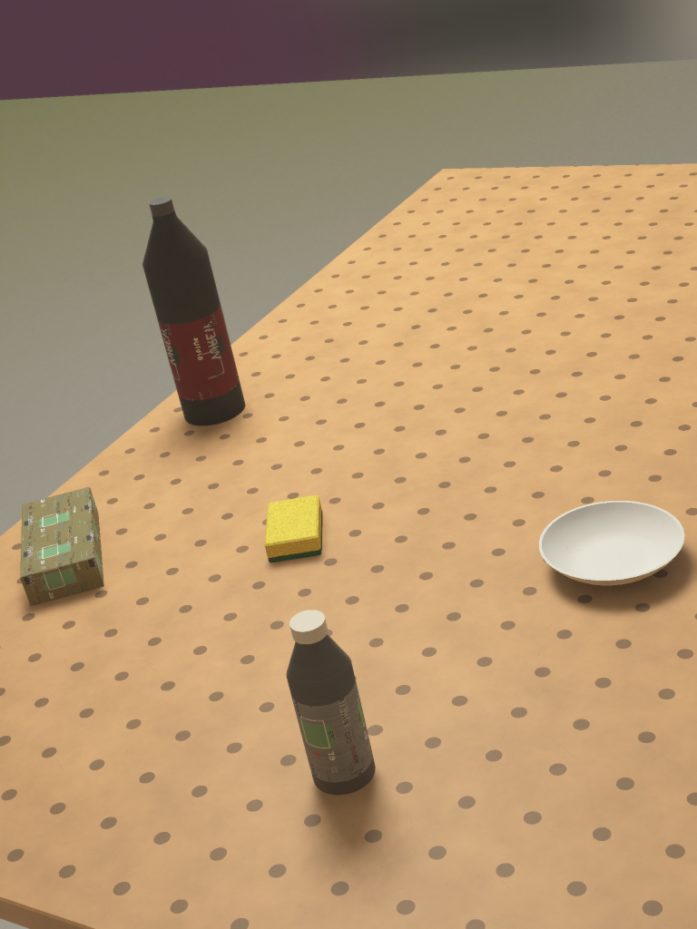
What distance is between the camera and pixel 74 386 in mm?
3698

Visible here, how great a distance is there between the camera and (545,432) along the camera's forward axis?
65.34 inches

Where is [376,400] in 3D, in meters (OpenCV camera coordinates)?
(0.038, -0.087, 1.823)

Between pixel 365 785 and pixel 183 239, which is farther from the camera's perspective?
pixel 183 239

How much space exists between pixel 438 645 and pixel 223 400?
0.635m

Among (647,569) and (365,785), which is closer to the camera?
(365,785)

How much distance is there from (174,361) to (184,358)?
0.020 metres

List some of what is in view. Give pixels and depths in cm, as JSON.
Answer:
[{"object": "sponge", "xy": [294, 529], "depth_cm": 151.8}]

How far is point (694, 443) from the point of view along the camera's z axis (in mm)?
1572

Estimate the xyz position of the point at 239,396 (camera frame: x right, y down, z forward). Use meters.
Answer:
(-0.152, -0.094, 1.860)

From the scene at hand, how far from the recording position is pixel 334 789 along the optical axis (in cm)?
116.4

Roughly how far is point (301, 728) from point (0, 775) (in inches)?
12.82

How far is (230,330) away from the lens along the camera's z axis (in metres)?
3.845

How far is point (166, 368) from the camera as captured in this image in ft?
12.109

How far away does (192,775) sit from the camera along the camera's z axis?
1.224m

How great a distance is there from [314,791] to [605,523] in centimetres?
45.9

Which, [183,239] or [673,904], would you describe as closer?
[673,904]

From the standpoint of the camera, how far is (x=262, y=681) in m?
1.326
